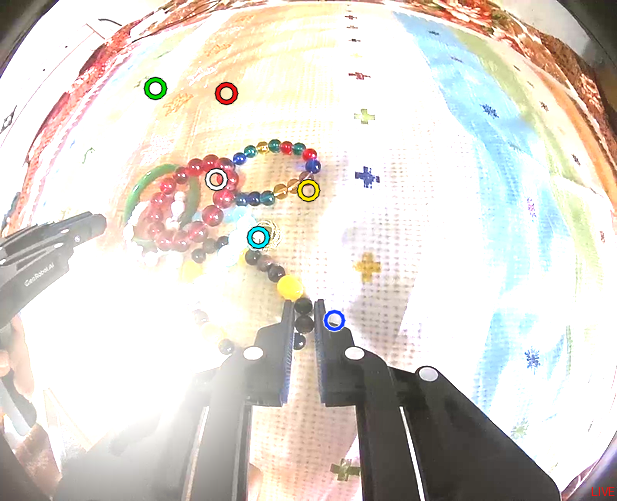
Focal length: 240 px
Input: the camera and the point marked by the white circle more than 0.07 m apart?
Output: Yes.
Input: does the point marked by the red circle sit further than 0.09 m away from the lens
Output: Yes.
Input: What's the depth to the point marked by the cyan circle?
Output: The point marked by the cyan circle lies at roughly 0.136 m from the camera.
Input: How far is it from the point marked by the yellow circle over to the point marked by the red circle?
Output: In the real scene, the point marked by the yellow circle and the point marked by the red circle are separated by 0.150 m, point to point.
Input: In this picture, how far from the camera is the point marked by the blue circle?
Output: In this image, the depth of the point marked by the blue circle is roughly 0.120 m.
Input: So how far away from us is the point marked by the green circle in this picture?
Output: The distance between the lens and the point marked by the green circle is 0.215 m.
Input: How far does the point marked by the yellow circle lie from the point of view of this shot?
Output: The z-distance from the camera to the point marked by the yellow circle is 0.141 m.
